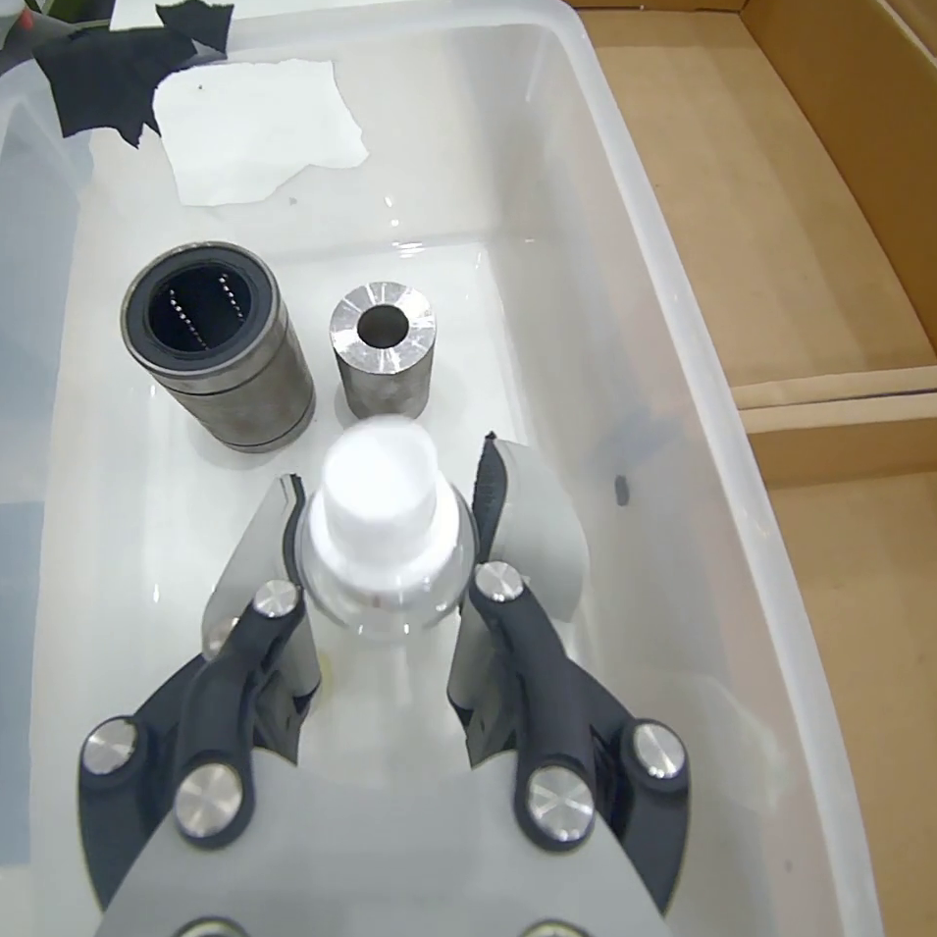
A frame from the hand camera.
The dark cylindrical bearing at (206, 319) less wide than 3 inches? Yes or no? Yes.
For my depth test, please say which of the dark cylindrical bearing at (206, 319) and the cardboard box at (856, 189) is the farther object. The cardboard box.
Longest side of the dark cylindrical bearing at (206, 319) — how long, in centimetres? 7.8 centimetres.
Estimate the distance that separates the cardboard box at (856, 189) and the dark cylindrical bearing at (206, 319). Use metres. 0.349 metres.
